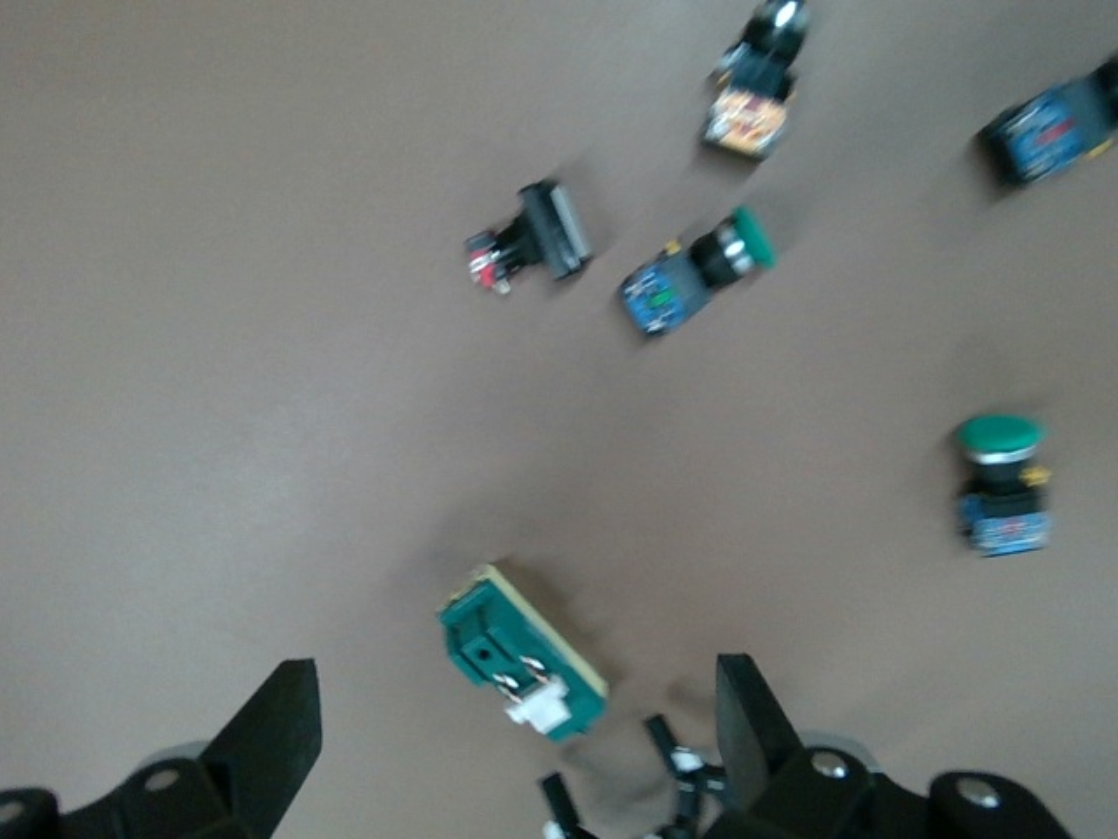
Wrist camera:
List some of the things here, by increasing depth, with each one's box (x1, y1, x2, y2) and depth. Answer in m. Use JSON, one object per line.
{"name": "black plastic part", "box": [688, 232, 739, 290], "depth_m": 0.352}
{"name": "green terminal block", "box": [438, 565, 608, 741], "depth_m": 0.405}

